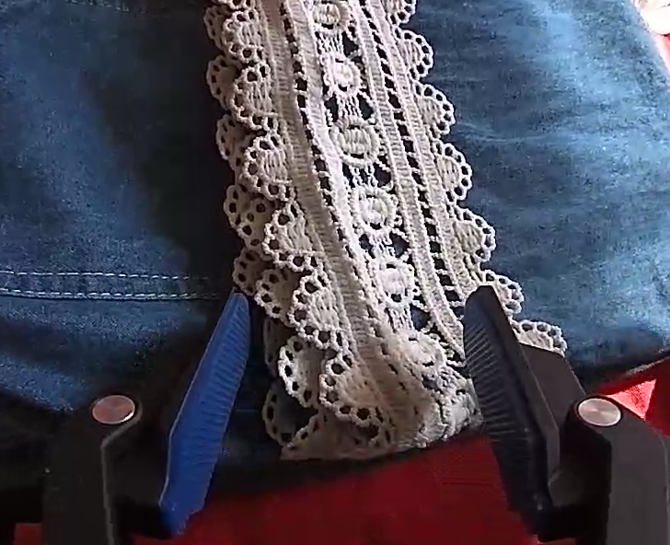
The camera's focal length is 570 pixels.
Tell me the distance between the camera and the denim pants at pixel (32,151).
=> Approx. 13.0 centimeters.
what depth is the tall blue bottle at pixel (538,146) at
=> Not visible.
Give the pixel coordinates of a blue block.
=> Blue block not visible.
